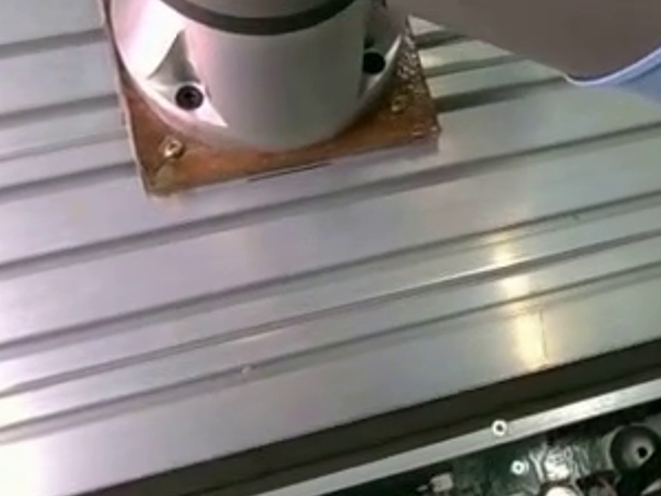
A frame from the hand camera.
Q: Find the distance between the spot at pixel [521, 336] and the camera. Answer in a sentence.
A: The spot at pixel [521, 336] lies at roughly 45.3 centimetres from the camera.
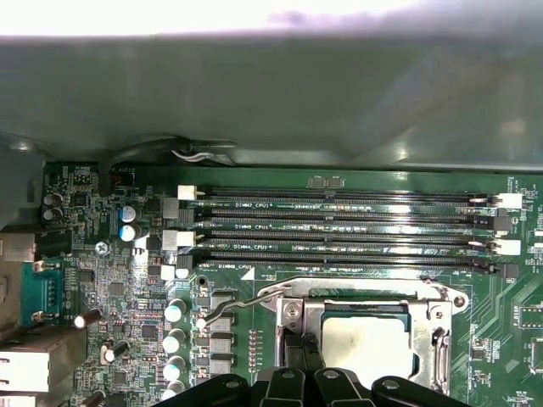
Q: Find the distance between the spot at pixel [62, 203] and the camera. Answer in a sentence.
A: The spot at pixel [62, 203] lies at roughly 16.6 centimetres from the camera.
